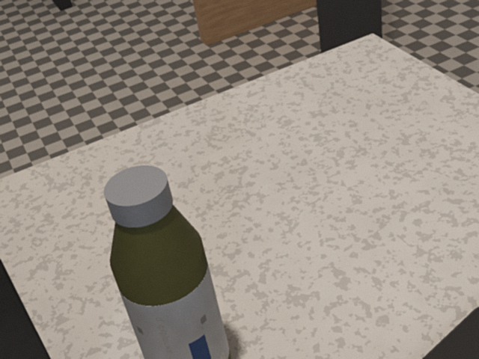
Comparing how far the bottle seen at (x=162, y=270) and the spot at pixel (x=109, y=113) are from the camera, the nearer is the bottle seen at (x=162, y=270).
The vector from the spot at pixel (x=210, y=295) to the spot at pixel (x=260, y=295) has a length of 9.4cm.
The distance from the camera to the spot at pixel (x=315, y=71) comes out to 65.9cm.
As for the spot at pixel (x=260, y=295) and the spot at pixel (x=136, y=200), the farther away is the spot at pixel (x=260, y=295).
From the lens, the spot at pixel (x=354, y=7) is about 176.4cm away.
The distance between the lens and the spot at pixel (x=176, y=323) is 34.6cm.
